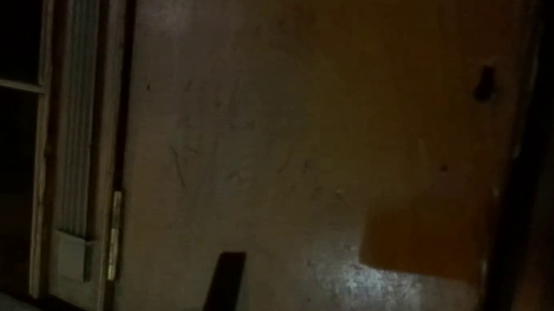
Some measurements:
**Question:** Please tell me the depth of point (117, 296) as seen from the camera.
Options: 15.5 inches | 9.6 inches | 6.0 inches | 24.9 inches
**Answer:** 9.6 inches

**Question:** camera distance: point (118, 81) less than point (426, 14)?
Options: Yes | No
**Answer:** No

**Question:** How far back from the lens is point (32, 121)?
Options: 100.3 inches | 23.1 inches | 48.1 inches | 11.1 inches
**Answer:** 23.1 inches

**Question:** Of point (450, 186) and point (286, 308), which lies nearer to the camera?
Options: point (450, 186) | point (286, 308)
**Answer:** point (450, 186)

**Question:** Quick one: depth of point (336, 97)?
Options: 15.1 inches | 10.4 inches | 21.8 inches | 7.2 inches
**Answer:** 7.2 inches

